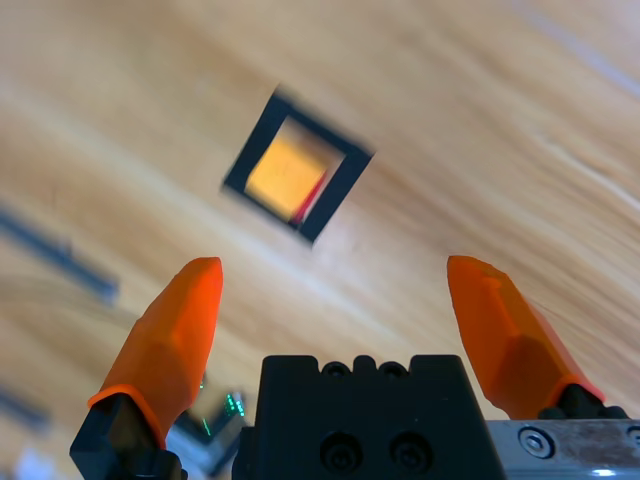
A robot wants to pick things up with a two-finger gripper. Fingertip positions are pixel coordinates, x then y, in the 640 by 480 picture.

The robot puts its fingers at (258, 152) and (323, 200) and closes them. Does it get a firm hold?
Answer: Yes

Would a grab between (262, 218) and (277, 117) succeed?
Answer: Yes

